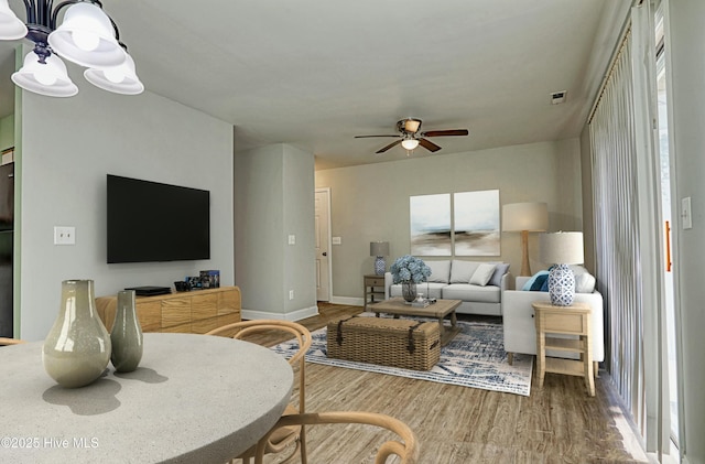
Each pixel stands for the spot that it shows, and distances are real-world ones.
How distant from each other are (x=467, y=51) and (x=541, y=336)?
2230 mm

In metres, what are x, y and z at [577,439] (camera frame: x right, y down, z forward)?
(1.23, 1.14, 2.17)

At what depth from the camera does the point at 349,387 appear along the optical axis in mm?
3012

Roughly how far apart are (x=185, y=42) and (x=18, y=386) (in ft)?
8.49

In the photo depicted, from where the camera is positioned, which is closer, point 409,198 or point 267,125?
point 267,125

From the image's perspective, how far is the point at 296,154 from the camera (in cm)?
591

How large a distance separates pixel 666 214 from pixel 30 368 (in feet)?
9.48

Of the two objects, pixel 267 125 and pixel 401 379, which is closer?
pixel 401 379

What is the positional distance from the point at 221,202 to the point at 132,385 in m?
3.76

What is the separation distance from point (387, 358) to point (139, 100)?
3.28 m

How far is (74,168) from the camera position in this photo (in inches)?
125

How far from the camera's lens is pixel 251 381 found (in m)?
1.00

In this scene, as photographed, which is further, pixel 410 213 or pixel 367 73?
pixel 410 213

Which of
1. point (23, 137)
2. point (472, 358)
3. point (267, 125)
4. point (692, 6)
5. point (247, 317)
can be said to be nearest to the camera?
point (692, 6)

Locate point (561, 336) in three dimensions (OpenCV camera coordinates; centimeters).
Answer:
(172, 86, 327)

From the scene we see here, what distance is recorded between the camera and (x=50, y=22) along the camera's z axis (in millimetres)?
1514

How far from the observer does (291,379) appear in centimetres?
103

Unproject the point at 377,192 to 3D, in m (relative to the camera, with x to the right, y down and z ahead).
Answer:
(0.44, -0.71, 7.09)

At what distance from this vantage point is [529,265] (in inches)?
225

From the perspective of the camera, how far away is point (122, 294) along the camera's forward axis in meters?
1.09

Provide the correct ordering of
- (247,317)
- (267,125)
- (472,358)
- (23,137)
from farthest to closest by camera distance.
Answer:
(247,317) → (267,125) → (472,358) → (23,137)

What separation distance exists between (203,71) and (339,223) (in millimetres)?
4396

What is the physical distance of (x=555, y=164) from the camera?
577cm
